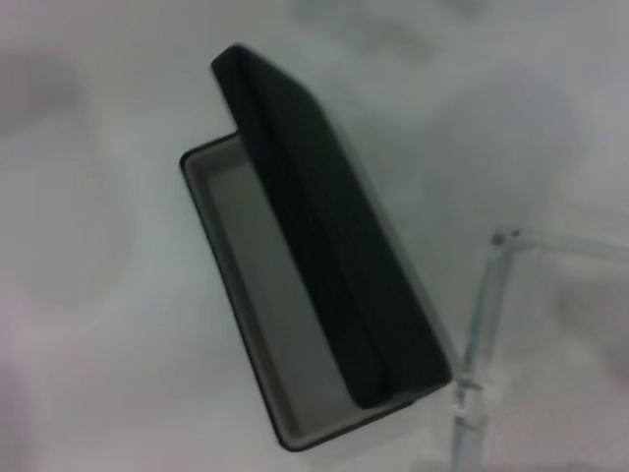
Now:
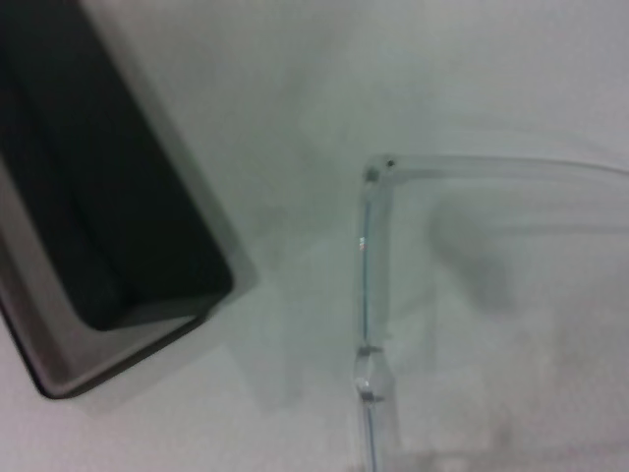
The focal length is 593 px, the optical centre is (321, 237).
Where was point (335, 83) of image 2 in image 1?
[542, 200]
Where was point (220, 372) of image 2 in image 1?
[423, 448]
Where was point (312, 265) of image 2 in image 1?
[512, 363]
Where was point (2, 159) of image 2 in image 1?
[295, 258]
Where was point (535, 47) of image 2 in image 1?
out of view
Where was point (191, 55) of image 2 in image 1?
[414, 167]
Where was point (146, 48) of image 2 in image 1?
[377, 159]
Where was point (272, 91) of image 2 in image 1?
[483, 203]
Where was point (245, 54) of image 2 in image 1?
[461, 169]
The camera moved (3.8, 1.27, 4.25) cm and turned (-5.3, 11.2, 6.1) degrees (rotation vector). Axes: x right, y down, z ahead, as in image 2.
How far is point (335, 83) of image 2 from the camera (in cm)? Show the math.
In image 1: (542, 200)
Lens distortion: small
Without the rotation = (542, 200) rotated by (5.3, -11.2, -6.1) degrees = (412, 131)
Shift in x = 412 - 335 = 77 px
Pixels from centre = 412 - 321 = 91 px
Depth = (focal length * move right - pixels from centre * move ahead) / shift = (593 * 3.8 - 91 * 4.25) / 77 = (2253.4 - 386.75) / 77 = 1866.65 / 77 = 24.2 cm
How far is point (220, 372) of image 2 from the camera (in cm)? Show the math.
In image 1: (423, 448)
Lens distortion: small
Without the rotation = (423, 448) rotated by (5.3, -11.2, -6.1) degrees = (323, 380)
Shift in x = 323 - 220 = 103 px
Pixels from centre = 323 - 321 = 2 px
Depth = (focal length * move right - pixels from centre * move ahead) / shift = (593 * 3.8 - 2 * 4.25) / 103 = (2253.4 - 8.5) / 103 = 2244.9 / 103 = 21.8 cm
